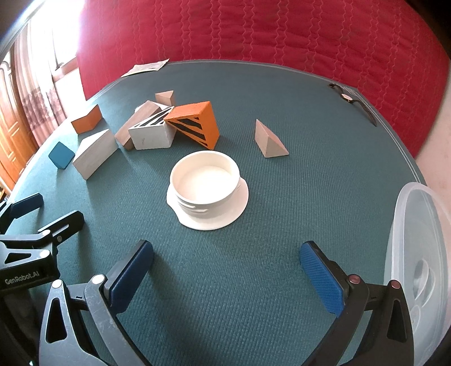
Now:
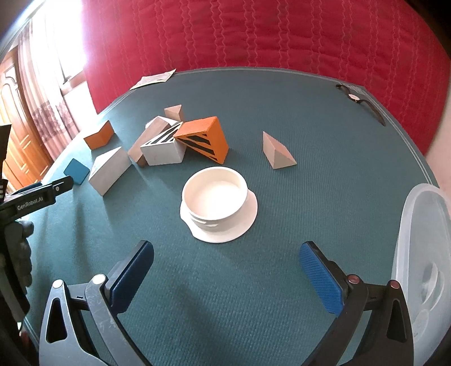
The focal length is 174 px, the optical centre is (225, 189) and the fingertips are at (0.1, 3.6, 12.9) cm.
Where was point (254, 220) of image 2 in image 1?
[245, 207]
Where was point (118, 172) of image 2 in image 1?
[103, 155]
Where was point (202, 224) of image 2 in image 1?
[190, 209]
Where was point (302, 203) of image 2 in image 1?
[295, 191]
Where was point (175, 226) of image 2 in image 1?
[161, 211]
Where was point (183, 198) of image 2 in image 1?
[171, 181]
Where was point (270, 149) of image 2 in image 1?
[263, 137]
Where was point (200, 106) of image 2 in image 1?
[192, 93]
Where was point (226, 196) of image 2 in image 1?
[216, 181]
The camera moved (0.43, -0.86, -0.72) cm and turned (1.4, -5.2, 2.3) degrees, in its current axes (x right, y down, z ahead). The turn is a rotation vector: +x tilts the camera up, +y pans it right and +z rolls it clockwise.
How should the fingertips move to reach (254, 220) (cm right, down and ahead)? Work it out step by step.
Same point in image 1: (245, 207)
Lens distortion: small
With the camera's turn undone = (245, 207) rotated by (-1.4, 5.2, -2.3) degrees = (262, 210)
Disparity in y = 210 - 220 = -10 px
Pixels from centre = 210 - 189 = 21 px
Depth = (focal length · move down - pixels from centre · move ahead) / disparity = (174 · (-0.86) - 21 · (-0.72)) / (-10) = (-149.64 - (-15.12)) / (-10) = -134.52 / (-10) = 13.5 cm
Right of the camera = (x - centre x) · depth / focal length = (254 - 225) · 13.5 / 174 = 2.2 cm
Down from the camera = (y - centre y) · depth / focal length = (220 - 189) · 13.5 / 174 = 2.4 cm
Offset = (right, down, depth) - fingertips = (2.2, 2.4, 13.5) - (0.1, 3.6, 12.9) = (2.1, -1.2, 0.6) cm
Between the fingers? maybe
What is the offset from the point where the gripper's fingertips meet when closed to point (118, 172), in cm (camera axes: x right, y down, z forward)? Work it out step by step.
Same point in image 1: (103, 155)
Lens distortion: too large to triangulate
Depth ≈ 18.1 cm
Right of the camera ≈ -13.0 cm
Down from the camera ≈ -2.1 cm
Offset = (right, down, depth) - fingertips = (-13.0, -2.1, 18.1) - (0.1, 3.6, 12.9) = (-13.1, -5.7, 5.2) cm
Between the fingers? no
